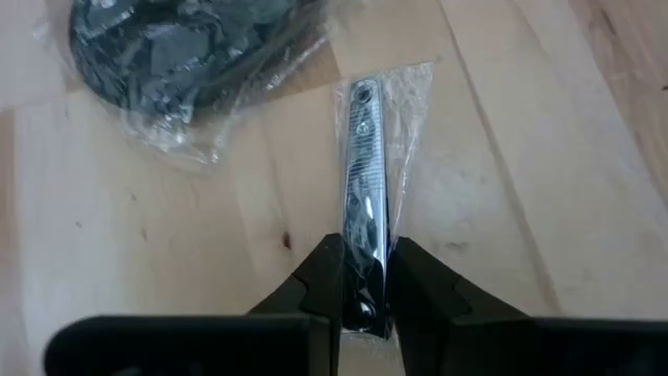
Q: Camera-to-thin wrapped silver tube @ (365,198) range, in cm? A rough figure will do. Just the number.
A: 10
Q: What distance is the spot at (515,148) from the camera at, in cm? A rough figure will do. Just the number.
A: 11
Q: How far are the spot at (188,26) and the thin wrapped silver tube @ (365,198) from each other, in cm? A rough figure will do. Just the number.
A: 8
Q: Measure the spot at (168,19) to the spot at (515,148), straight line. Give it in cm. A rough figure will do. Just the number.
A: 13
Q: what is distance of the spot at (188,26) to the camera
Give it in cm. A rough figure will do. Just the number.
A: 12
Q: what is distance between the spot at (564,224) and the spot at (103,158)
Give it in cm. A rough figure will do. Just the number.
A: 16
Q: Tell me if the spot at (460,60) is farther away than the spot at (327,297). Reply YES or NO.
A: YES
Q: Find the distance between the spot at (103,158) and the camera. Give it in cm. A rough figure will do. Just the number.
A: 12
